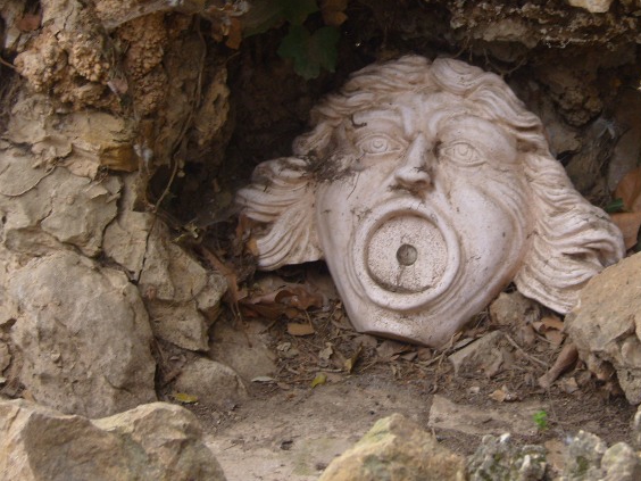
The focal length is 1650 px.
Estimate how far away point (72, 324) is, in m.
1.852
